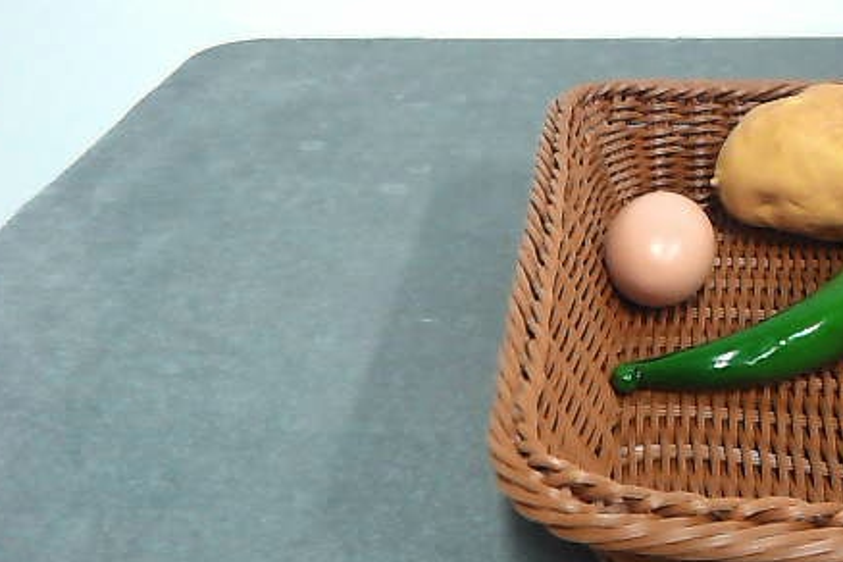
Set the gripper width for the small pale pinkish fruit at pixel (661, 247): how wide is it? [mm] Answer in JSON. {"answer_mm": 42}
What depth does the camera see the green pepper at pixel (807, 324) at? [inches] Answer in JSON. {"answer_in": 12.0}
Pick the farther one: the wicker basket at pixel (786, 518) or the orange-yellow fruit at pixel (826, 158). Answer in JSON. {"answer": "orange-yellow fruit"}
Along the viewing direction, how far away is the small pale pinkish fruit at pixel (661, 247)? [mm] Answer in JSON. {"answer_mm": 327}
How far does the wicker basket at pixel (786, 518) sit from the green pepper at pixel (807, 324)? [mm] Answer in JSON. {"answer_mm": 124}
